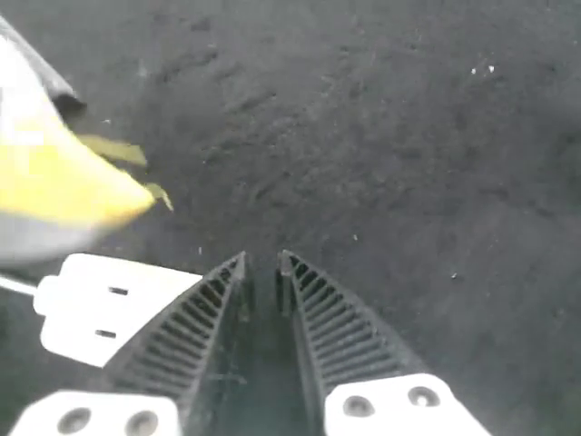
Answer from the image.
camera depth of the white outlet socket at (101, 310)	12.9 centimetres
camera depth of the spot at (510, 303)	13.9 centimetres
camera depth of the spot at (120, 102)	15.0 centimetres
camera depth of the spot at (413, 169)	14.8 centimetres
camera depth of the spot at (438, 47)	15.7 centimetres
